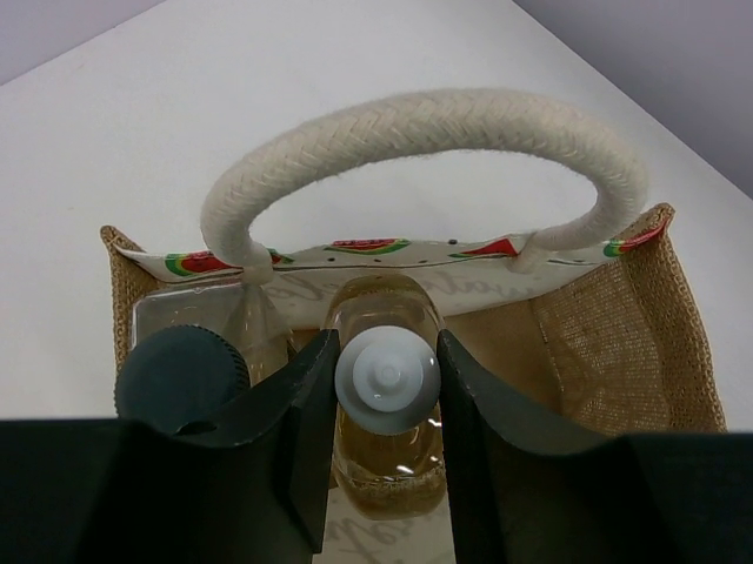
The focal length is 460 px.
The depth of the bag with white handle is 0.236 m.
